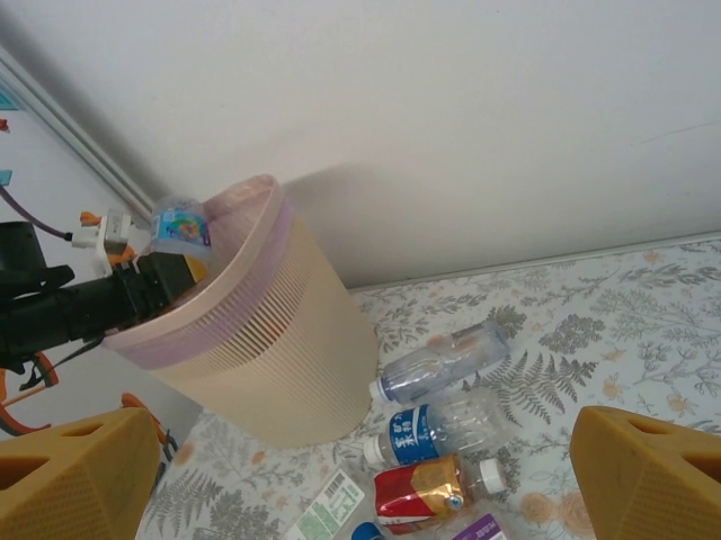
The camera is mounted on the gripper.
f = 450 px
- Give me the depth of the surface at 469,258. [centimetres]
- About 74.5 centimetres
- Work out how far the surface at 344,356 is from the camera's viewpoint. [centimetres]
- About 58.5 centimetres
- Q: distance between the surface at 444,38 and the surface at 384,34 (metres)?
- About 0.073 metres
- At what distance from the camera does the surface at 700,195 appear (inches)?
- About 21.5 inches
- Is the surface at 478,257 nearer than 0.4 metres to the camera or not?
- No
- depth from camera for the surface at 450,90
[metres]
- About 0.554 metres
